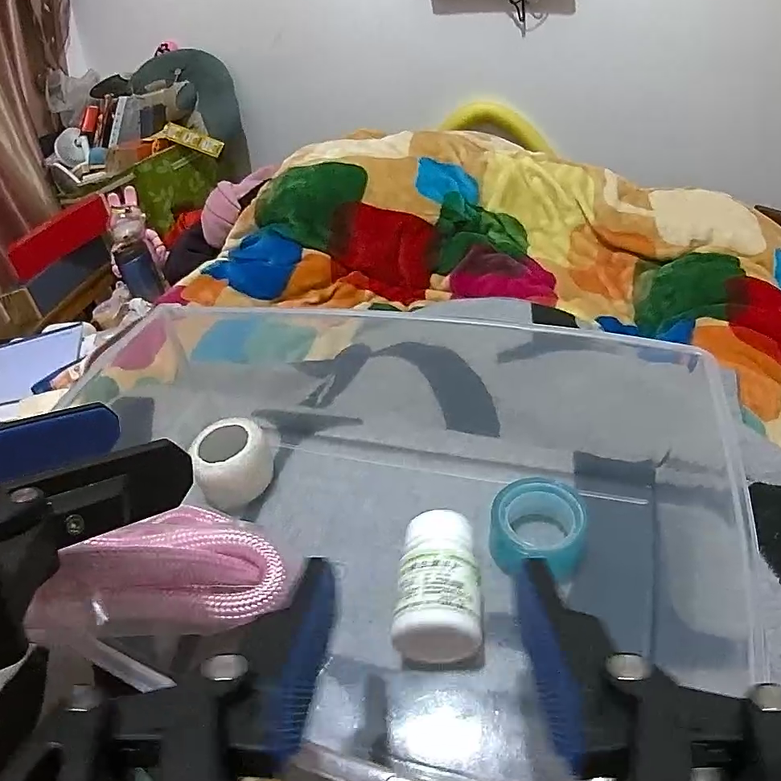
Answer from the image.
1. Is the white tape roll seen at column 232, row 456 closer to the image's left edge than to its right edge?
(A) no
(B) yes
(B) yes
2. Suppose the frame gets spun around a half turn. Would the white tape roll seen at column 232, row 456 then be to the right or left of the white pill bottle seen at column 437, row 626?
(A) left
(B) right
(B) right
